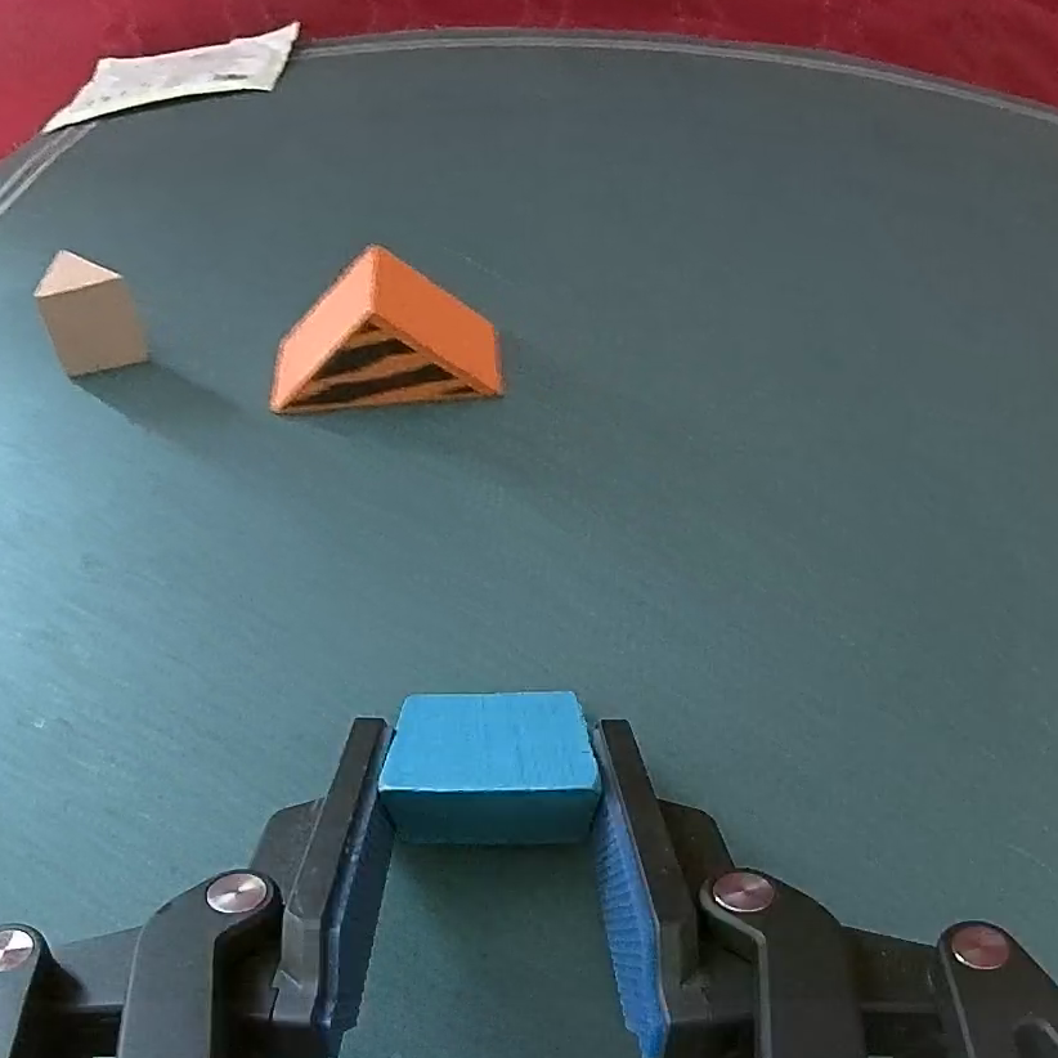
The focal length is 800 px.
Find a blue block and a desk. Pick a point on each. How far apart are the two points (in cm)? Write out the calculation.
Blue block: at (489, 765), depth ≈ 10.7 cm
Desk: at (753, 469), depth ≈ 17.4 cm
Difference across the image ≈ 7.5 cm
Depth difference = 17.4 - 10.7 = 6.7 cm
Distance = √(difference across the image² + depth difference²) = √(7.5² + 6.7²) = 10.1 cm
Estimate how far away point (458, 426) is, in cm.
18.5
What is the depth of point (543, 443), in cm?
18.1
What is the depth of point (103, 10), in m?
0.428
